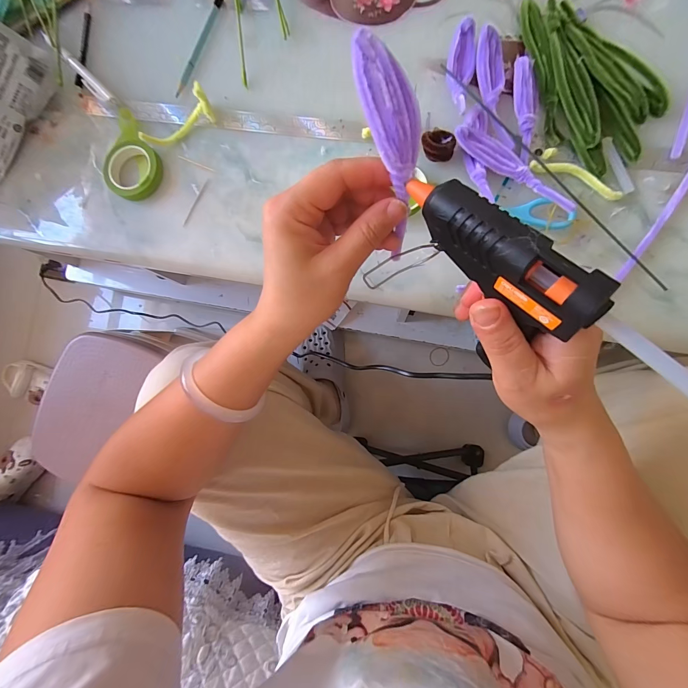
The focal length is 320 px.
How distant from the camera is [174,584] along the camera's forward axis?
229 millimetres

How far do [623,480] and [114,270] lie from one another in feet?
3.197

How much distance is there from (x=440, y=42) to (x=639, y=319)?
343 millimetres

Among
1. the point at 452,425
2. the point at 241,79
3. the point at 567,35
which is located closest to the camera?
the point at 567,35

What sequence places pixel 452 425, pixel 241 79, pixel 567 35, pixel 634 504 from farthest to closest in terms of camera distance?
pixel 452 425
pixel 241 79
pixel 567 35
pixel 634 504

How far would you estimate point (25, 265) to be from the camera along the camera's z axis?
1.003 meters

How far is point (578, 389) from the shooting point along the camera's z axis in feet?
0.579

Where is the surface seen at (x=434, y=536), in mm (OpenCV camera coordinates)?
(113, 239, 400)

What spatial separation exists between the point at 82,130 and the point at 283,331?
0.409 metres

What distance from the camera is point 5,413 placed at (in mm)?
944

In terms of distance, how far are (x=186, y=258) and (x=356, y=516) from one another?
1.192 ft

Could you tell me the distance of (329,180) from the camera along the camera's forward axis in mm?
177

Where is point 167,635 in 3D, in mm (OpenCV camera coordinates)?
(-100, 166, 182)

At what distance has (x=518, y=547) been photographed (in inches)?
15.31

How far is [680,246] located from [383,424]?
575mm

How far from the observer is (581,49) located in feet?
0.985

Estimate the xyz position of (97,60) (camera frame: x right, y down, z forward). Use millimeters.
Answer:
(-290, -334, 378)

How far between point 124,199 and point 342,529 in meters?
0.459

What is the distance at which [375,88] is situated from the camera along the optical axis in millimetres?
166

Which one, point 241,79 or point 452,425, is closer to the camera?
point 241,79

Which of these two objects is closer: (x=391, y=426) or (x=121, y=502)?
(x=121, y=502)

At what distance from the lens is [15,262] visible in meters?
0.987

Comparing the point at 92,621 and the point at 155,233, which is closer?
the point at 92,621
